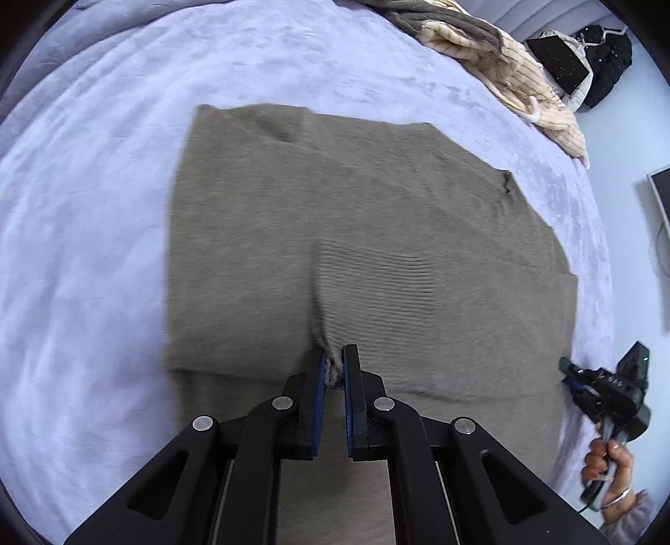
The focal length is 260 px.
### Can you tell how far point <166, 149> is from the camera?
127 mm

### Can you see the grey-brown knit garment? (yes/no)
yes

